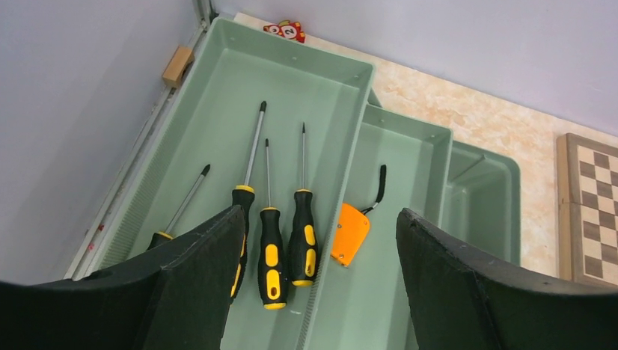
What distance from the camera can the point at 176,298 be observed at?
3.19 inches

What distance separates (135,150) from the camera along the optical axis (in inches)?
21.73

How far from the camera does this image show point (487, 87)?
2.032 feet

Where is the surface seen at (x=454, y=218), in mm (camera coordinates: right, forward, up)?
(241, 526, -72)

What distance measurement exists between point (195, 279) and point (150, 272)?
0.065 feet

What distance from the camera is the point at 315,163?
0.322 m

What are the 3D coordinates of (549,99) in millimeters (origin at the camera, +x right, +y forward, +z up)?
(464, 605, 145)

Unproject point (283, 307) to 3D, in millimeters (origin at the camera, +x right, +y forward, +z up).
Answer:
(-22, 274, -113)

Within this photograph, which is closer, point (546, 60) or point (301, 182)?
point (301, 182)

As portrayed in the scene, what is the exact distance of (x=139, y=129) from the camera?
1.825 ft

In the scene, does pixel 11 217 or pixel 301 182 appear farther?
pixel 11 217

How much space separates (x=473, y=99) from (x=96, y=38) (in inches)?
24.59

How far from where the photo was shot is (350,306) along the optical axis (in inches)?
13.49

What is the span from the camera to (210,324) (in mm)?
107

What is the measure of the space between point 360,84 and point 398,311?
9.74 inches

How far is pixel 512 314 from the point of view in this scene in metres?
0.059

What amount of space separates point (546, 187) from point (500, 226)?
0.213m

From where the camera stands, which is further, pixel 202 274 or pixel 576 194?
pixel 576 194

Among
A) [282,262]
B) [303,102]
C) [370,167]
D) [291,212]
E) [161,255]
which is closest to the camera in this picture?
[161,255]

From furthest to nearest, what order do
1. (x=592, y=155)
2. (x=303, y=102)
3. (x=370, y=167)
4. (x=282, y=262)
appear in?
(x=592, y=155), (x=370, y=167), (x=303, y=102), (x=282, y=262)

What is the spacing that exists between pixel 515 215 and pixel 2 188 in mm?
611

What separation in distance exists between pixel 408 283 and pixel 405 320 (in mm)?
247

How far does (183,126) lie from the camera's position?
310 millimetres
